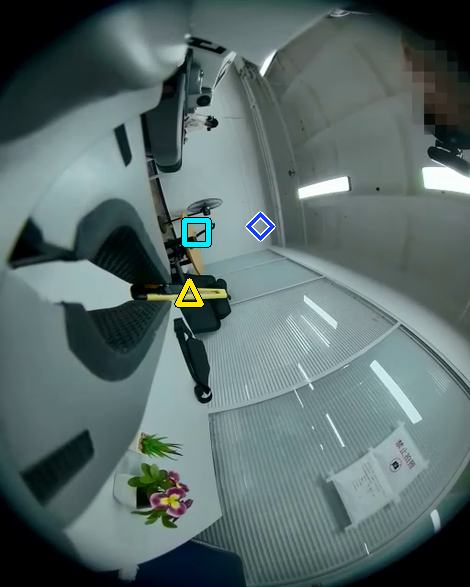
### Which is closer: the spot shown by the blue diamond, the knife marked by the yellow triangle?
the knife marked by the yellow triangle

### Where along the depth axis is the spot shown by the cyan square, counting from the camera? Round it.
10 ft

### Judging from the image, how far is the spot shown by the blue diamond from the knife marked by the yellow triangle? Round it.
12 ft

